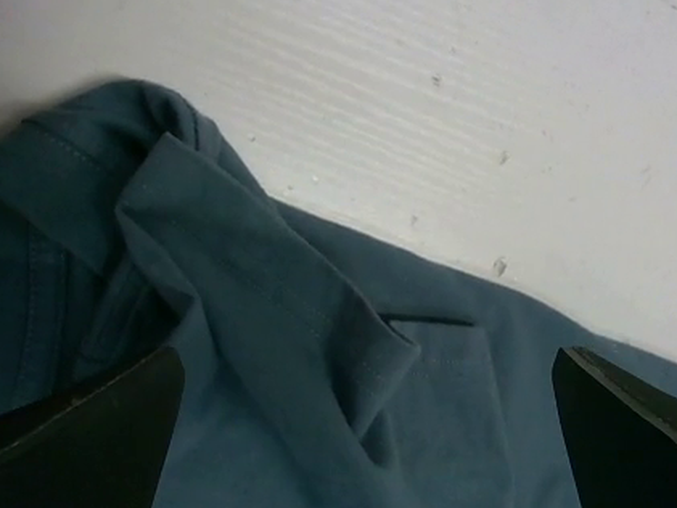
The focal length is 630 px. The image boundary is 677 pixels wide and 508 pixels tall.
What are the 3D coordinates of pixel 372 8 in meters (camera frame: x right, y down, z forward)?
(0.013, -0.089, 0.229)

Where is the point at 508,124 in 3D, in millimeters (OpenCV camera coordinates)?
(71, -54, 255)

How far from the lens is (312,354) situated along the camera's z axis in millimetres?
216

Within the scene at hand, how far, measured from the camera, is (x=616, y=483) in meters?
0.103

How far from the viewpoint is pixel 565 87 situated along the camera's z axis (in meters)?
0.264

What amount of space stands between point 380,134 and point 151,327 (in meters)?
0.106

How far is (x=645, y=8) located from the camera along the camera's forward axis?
27.8 cm

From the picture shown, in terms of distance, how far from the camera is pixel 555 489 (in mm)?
275

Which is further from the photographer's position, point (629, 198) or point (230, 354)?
point (629, 198)

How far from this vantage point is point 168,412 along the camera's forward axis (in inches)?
5.67

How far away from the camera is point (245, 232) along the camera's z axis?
8.12 inches

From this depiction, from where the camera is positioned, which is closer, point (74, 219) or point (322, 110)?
point (74, 219)

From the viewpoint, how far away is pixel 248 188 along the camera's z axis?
0.208 m

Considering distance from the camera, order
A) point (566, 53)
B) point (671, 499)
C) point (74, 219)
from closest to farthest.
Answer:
1. point (671, 499)
2. point (74, 219)
3. point (566, 53)

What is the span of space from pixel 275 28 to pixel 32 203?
3.78 inches

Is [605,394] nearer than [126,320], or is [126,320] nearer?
[605,394]

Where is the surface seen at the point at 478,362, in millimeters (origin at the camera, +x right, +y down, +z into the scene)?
(58, 45, 252)

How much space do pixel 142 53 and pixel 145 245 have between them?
0.060m

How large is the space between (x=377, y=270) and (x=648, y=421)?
151 mm

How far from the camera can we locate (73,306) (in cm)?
20.0

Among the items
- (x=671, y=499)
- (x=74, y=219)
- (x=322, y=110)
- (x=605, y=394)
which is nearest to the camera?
(x=671, y=499)

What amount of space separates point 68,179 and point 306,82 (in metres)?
0.084

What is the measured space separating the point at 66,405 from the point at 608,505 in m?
0.097
